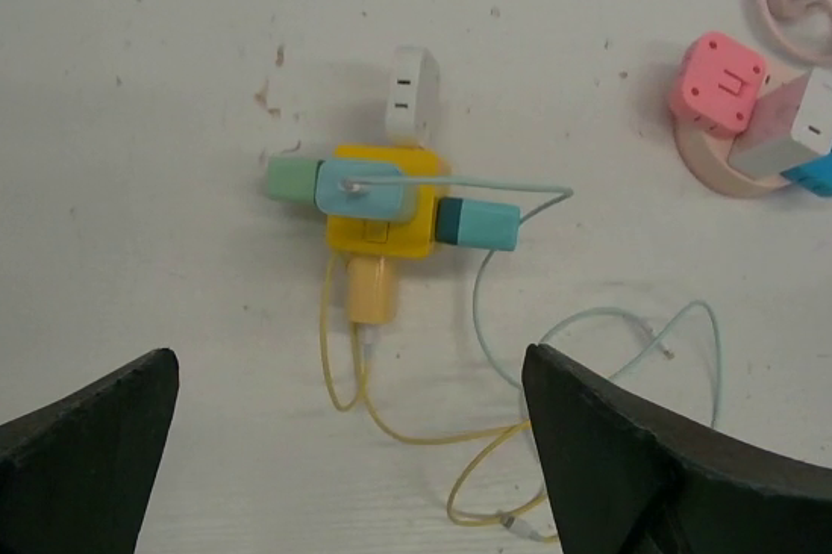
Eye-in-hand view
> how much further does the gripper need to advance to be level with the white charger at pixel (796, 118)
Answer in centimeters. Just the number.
21.9
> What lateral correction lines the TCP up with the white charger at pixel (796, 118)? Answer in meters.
right 0.263
